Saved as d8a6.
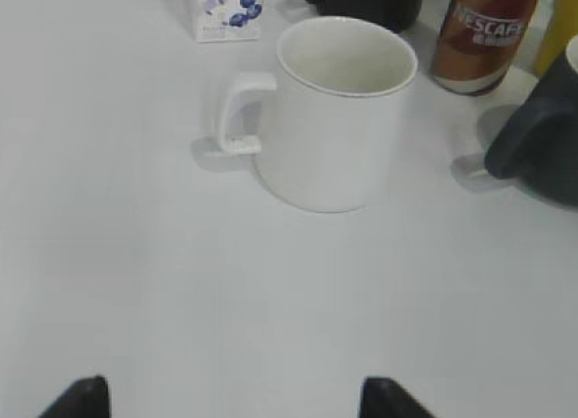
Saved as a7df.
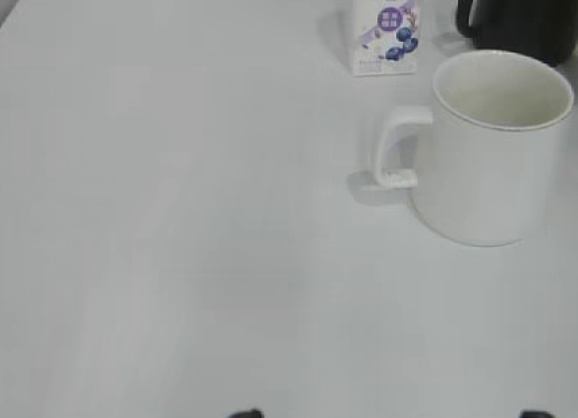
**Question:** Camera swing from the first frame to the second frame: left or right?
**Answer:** left

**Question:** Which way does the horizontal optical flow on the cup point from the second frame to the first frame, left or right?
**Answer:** left

